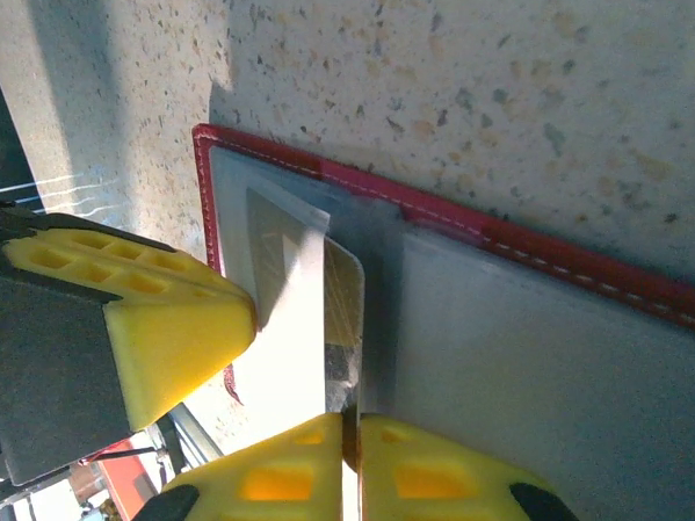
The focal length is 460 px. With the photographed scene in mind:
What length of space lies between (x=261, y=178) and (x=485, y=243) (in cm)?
6.2

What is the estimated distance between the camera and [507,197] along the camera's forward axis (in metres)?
0.068

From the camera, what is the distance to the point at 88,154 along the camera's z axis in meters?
0.272

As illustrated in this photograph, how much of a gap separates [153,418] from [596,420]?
98 millimetres

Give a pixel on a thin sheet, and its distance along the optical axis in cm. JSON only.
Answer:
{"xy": [360, 334], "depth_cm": 8.9}

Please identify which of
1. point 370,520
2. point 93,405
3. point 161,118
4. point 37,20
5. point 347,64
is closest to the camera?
point 370,520

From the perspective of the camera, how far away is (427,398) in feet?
0.294

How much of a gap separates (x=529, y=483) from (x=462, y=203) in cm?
4.3

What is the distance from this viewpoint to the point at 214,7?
0.113 m

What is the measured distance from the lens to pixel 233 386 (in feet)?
0.630

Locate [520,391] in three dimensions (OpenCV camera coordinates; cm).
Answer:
(2.8, 2.1, 7.3)

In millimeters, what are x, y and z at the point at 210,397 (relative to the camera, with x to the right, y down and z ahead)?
(-73, 73, 240)

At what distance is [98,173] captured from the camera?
0.884 ft

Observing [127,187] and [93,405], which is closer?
[93,405]

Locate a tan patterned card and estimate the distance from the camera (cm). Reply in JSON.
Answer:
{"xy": [341, 291], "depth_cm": 9.2}

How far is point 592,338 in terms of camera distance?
0.202 ft

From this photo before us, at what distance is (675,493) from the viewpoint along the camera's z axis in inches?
2.37

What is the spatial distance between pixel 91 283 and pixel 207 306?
0.091 ft

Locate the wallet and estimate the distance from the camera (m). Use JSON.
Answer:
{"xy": [529, 258], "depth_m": 0.068}

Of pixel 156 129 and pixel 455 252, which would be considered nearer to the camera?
pixel 455 252
